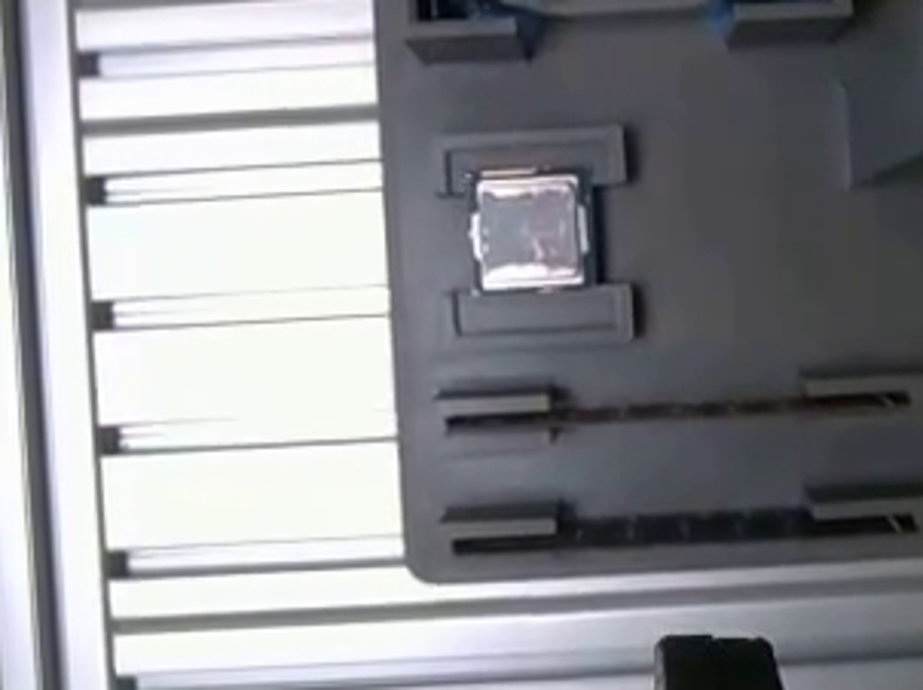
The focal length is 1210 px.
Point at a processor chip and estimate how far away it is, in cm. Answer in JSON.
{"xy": [530, 215], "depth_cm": 35.9}
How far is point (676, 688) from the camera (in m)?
0.145
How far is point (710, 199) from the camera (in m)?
0.370
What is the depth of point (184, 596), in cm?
38.0
